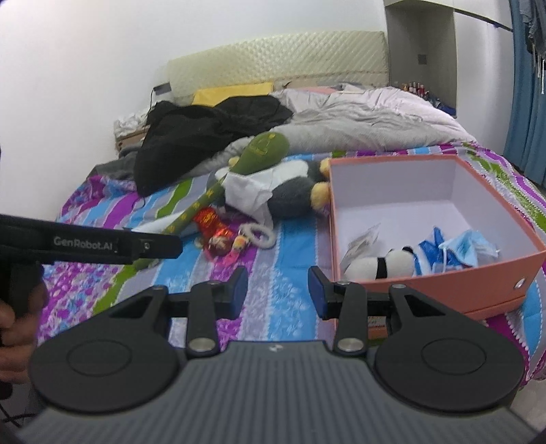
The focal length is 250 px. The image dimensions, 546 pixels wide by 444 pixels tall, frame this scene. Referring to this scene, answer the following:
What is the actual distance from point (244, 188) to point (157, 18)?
2.168 metres

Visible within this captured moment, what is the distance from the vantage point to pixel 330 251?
1.482 feet

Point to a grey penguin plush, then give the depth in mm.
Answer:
(290, 195), 485 mm

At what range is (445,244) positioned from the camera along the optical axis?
0.960 feet

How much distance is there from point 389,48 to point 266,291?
213.4 cm

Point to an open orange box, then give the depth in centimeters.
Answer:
(478, 287), 22.0 centimeters

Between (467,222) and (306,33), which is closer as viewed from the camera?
(467,222)

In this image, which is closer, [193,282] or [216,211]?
[193,282]

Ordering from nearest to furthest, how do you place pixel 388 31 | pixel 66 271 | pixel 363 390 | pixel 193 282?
1. pixel 363 390
2. pixel 193 282
3. pixel 66 271
4. pixel 388 31

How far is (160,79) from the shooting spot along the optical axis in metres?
1.873

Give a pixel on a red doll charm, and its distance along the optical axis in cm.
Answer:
[215,232], 53.5 cm

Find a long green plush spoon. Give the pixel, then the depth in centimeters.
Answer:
(239, 171), 54.5 centimeters

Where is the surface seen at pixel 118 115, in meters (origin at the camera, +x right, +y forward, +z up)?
(-1.335, 1.720, 0.797)

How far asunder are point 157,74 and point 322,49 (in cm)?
144.0

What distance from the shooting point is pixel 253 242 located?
49.8 centimetres

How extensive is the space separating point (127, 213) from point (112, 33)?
1965 mm

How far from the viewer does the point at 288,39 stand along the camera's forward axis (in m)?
1.654

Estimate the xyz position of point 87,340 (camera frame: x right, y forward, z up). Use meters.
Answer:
(-0.051, 0.047, -0.035)

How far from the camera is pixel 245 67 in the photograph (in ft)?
5.819

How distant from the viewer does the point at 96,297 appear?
394 millimetres

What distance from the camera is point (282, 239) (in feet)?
1.677

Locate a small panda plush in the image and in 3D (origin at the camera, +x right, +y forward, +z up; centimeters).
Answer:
(382,265), at (14.9, 33.1, -7.7)
